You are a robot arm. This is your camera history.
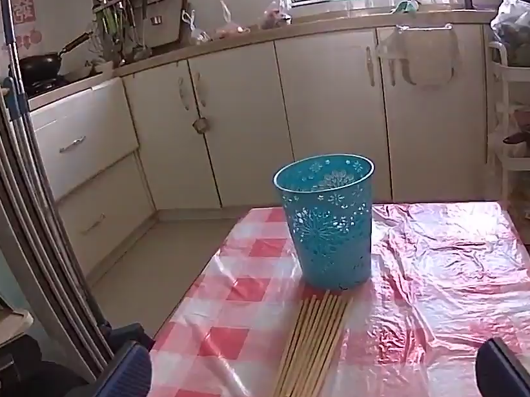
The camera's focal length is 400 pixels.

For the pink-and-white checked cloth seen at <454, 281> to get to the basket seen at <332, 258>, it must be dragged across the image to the left.
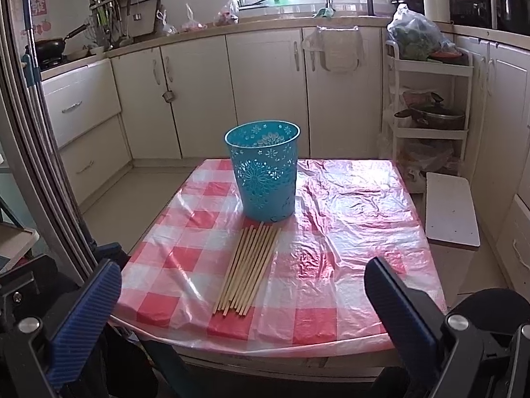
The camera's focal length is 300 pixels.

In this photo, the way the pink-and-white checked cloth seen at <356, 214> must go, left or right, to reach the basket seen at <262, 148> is left.
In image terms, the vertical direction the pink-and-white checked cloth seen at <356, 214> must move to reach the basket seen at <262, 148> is up.
